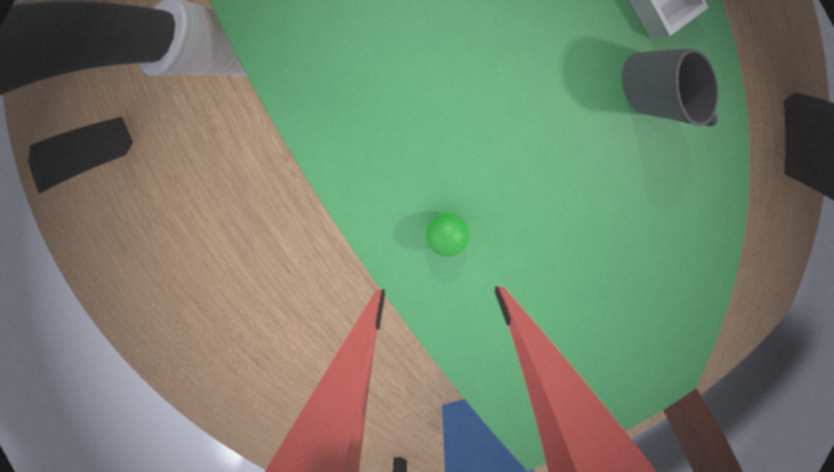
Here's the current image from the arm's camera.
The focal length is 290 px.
The left/right displacement of the ball @ (446,235) relative to the tool tip is 1.2 cm to the right.
The mug @ (660,86) lies roughly 24.6 cm from the fingertips.
From the hand's current position, the spot at (196,25) is to the left.
The lateral move that lines the hand up with the spot at (446,34) is 1.2 cm to the right.
